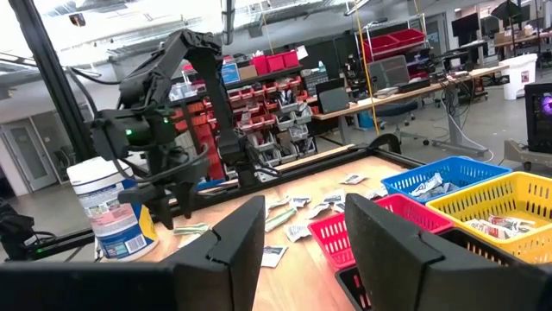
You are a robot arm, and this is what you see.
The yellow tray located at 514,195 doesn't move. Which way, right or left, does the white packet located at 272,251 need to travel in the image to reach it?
right
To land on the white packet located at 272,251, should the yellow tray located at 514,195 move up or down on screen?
down
